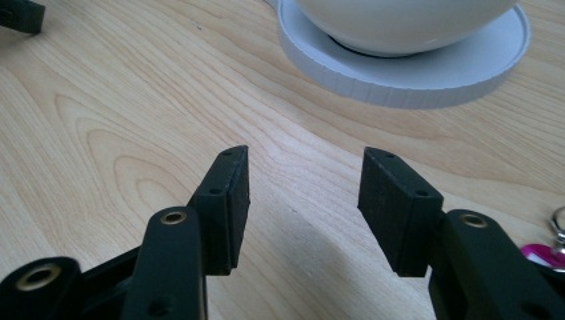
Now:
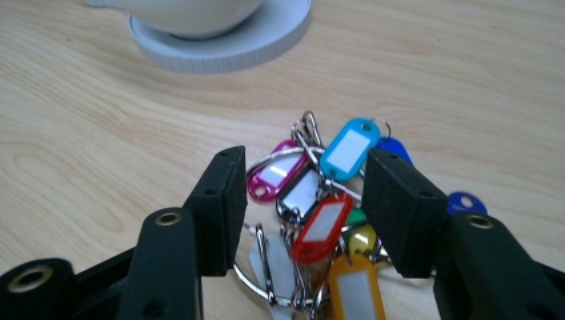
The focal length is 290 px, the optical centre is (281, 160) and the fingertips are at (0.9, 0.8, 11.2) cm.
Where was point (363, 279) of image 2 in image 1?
out of view
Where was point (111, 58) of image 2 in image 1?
[252, 60]
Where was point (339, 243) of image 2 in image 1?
out of view
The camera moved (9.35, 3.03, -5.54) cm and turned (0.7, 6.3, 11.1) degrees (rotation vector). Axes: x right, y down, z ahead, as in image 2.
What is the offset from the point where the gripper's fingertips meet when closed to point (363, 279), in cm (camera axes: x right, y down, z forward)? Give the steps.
Match in image 1: out of view, so can't triangulate
Depth by eye ≈ 12.9 cm
Right of the camera = (x - centre x) × depth / focal length = (363 - 281) × 12.9 / 290 = 3.6 cm
Down from the camera = (y - centre y) × depth / focal length = (279 - 160) × 12.9 / 290 = 5.3 cm
From the fingertips = (right, down, depth) - fingertips = (3.6, 5.3, 12.9) - (0.9, 0.8, 11.2) = (2.7, 4.5, 1.7) cm
Is that point where the fingertips would close? no
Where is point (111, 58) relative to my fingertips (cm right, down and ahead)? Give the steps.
Match in image 1: (252, 60)
Lens distortion: small
With the camera's turn undone = (252, 60) rotated by (-0.7, -6.3, -11.1) degrees = (201, 73)
Disparity in x = 201 - 111 = 90 px
Pixels from centre = 201 - 281 = -80 px
Depth = (focal length × move right - pixels from centre × move ahead) / disparity = (290 × 9.35 - (-80) × (-5.54)) / 90 = (2711.5 - 443.2) / 90 = 2268.3 / 90 = 25.2 cm
Right of the camera ≈ -14.9 cm
Down from the camera ≈ -9.0 cm
From the fingertips = (right, down, depth) - fingertips = (-14.9, -9.0, 25.2) - (0.9, 0.8, 11.2) = (-15.8, -9.8, 14.0) cm
Is that point where the fingertips would close? no
